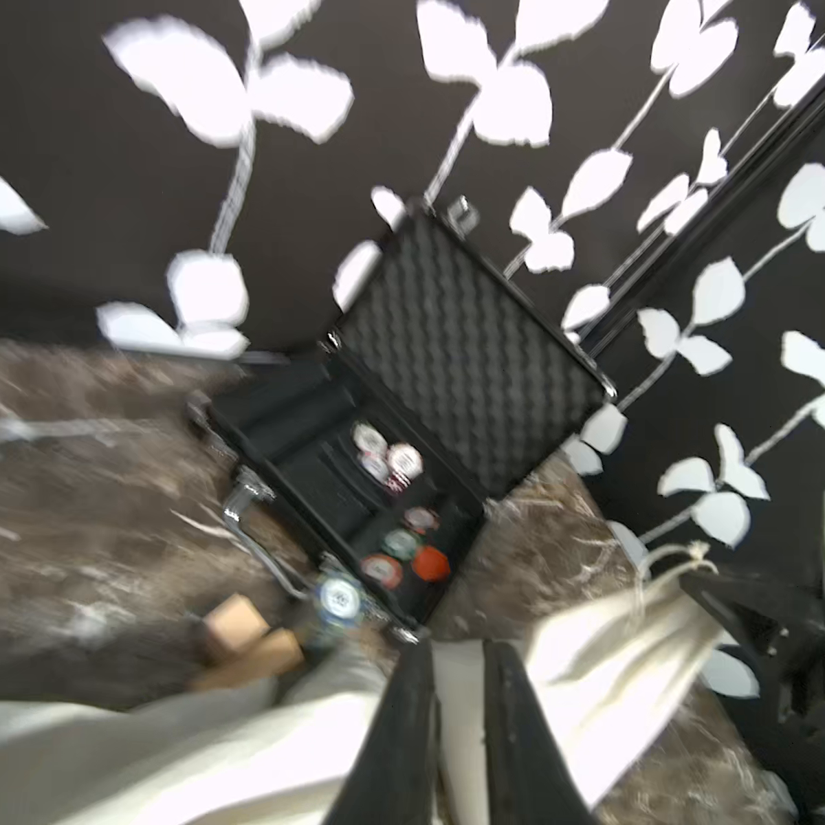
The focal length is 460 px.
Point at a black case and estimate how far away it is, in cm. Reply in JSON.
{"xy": [439, 362], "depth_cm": 56.9}
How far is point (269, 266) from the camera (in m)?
0.506
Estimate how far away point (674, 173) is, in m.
0.682
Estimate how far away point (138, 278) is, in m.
0.450
